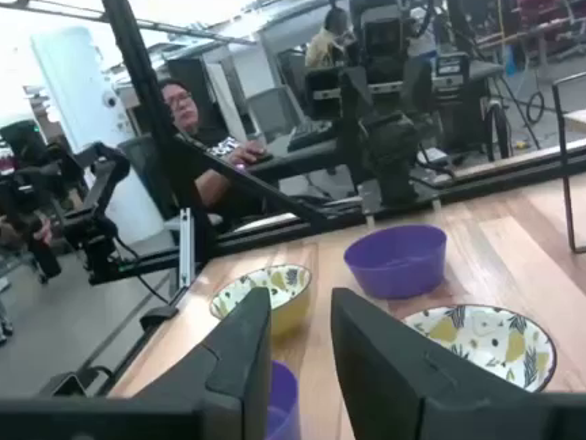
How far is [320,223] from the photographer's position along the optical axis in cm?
77.5

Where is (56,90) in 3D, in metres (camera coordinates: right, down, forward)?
(-1.844, -1.010, 3.290)

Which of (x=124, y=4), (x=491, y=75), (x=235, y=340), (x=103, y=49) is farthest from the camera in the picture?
(x=103, y=49)

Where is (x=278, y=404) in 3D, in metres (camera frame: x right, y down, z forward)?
(-0.012, 0.148, 0.351)

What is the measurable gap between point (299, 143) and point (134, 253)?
642mm

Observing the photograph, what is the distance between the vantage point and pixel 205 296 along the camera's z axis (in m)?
0.663

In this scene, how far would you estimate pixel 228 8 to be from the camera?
4.286 meters

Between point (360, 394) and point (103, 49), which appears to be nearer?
point (360, 394)

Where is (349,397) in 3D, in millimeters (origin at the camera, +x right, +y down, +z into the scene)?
(11, 36, 91)

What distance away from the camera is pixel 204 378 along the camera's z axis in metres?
0.062

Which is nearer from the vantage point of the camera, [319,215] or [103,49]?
[319,215]

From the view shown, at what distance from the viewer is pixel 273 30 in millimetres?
4424

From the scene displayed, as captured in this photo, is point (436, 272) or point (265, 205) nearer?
point (436, 272)

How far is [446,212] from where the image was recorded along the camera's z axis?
27.26 inches

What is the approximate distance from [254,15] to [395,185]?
4.152 m

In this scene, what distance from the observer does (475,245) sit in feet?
1.871

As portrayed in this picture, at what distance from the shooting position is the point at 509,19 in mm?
4064

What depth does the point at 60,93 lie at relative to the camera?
331.0 cm

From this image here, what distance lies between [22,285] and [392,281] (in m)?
4.737

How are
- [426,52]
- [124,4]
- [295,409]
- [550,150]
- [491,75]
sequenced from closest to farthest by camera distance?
1. [295,409]
2. [426,52]
3. [124,4]
4. [550,150]
5. [491,75]

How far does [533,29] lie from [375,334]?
15.911 feet

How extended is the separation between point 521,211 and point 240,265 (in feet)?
1.398

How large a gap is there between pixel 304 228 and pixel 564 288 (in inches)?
16.68
